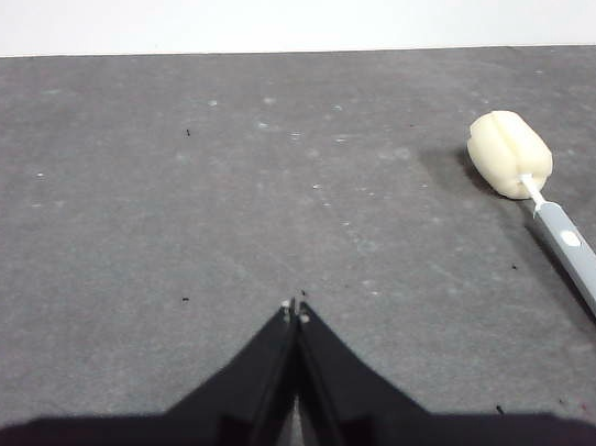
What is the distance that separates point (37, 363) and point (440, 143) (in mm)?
396

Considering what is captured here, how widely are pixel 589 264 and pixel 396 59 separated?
484mm

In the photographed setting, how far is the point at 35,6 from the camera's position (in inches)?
25.47

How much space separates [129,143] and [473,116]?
36.8cm

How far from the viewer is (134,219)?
1.219 feet

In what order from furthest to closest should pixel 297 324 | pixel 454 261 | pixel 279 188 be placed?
pixel 279 188
pixel 454 261
pixel 297 324

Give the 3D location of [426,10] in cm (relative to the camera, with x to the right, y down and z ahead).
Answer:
(18.9, -31.5, 73.9)

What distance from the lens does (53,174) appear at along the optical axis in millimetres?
422

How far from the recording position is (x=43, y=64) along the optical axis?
25.91 inches

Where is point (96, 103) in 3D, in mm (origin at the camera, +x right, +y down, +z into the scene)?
(-223, -132, 553)

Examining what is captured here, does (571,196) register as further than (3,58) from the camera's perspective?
No

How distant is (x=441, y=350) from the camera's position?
276 millimetres

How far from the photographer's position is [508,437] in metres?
0.054

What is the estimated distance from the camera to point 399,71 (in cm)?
67.9

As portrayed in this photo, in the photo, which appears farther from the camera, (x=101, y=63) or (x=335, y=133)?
(x=101, y=63)

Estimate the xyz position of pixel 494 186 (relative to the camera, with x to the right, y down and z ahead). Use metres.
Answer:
(0.162, -0.030, 0.414)

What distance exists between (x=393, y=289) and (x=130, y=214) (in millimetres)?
201

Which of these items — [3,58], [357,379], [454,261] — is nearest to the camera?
[357,379]

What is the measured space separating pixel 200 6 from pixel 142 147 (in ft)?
1.021

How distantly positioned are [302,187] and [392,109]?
0.683 ft

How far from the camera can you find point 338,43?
745 mm

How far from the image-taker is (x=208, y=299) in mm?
304

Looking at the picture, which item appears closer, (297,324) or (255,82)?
(297,324)
